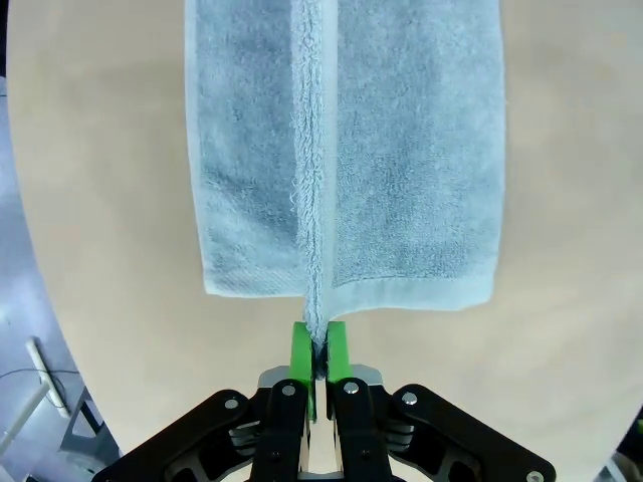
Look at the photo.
What distance is there between the surface at column 530, row 444 and the surface at column 111, row 304?
I'd say 40.5 cm.
how far away is the surface at column 530, row 444 from the camera in this shot
Maybe 29.3 cm.
How far off is the surface at column 621, row 145 from whoever took this picture?
18.6 cm from the camera.
The surface at column 70, row 108 is how far from the camera?
Roughly 17.7 cm.
